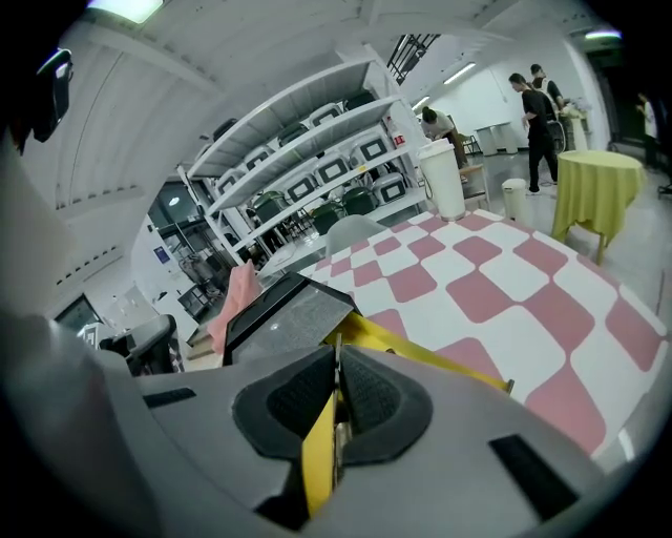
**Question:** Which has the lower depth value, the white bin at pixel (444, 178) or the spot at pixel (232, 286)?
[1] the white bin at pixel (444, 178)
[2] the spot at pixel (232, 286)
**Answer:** [1]

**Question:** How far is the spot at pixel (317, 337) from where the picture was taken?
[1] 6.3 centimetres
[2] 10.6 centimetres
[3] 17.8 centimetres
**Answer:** [3]

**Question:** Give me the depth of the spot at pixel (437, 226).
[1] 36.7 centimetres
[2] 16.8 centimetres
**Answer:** [1]

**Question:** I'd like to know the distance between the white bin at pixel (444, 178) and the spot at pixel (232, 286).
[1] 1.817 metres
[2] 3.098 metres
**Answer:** [1]

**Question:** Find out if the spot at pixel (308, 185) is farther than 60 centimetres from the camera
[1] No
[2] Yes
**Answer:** [2]

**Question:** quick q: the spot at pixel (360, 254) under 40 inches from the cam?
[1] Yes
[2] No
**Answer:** [1]

